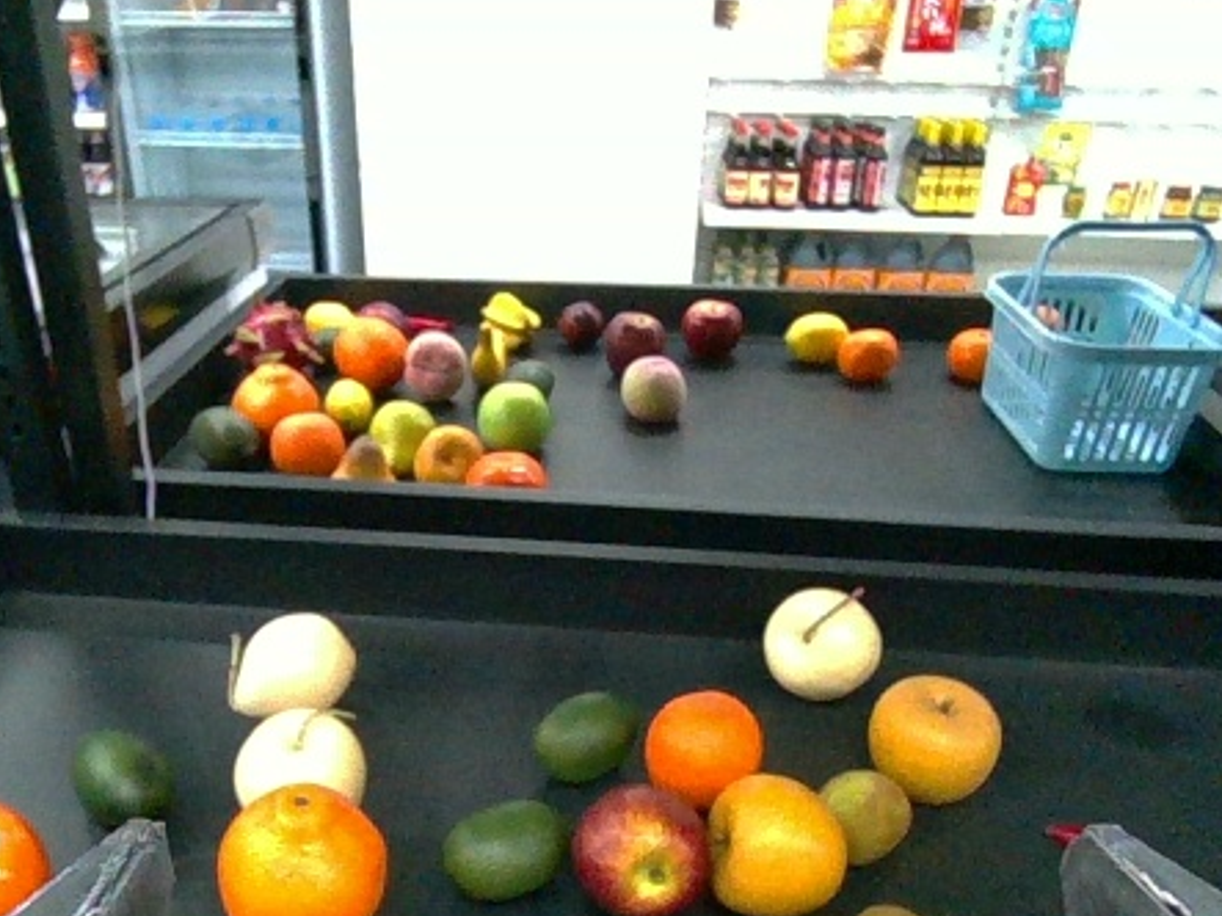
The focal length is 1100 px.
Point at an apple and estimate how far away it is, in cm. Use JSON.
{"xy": [638, 840], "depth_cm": 64.5}
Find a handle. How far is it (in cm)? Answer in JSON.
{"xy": [1190, 299], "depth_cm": 137.1}
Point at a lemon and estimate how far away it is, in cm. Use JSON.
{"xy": [815, 335], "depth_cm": 152.6}
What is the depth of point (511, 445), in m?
1.260
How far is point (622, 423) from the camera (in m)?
1.361
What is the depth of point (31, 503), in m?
0.995
